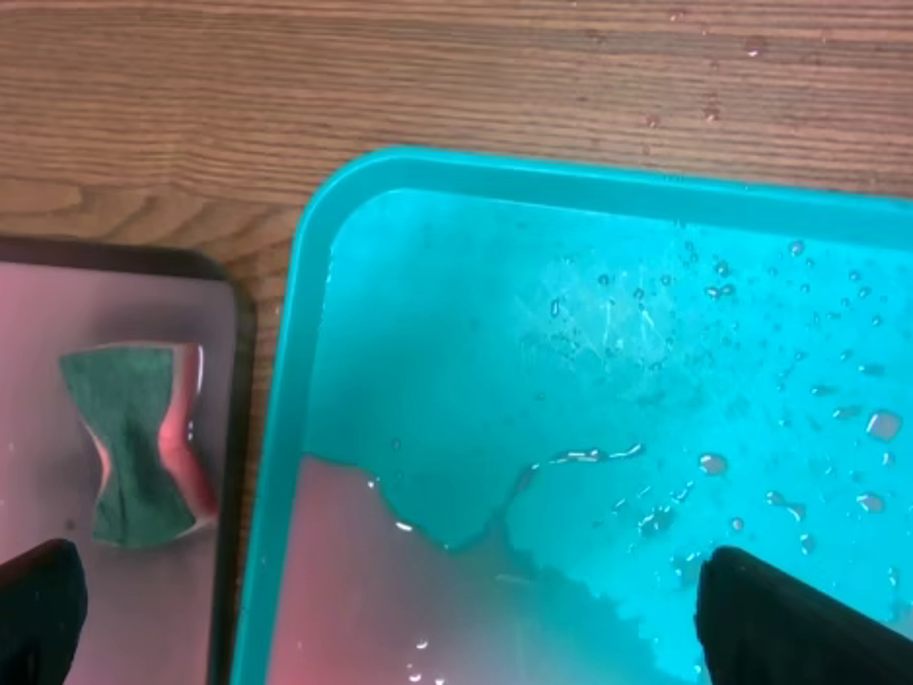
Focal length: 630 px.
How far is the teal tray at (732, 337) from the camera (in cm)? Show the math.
True size ≈ 19.3 cm
Edge pixels: (621, 170), (621, 619)
Size in pixels = 619 - 170 = 449 px
Depth = focal length · true size / size in pixels = 630 · 19.3 / 449 = 27.1 cm
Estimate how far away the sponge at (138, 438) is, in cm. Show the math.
True size ≈ 8.9 cm
Edge pixels: (130, 345), (148, 545)
Size in pixels = √((148 - 130)² + (545 - 345)²) = 201 px
Depth = focal length · true size / size in pixels = 630 · 8.9 / 201 = 27.9 cm
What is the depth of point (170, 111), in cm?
30.4
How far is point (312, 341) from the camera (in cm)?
29.0
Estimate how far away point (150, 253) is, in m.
0.301
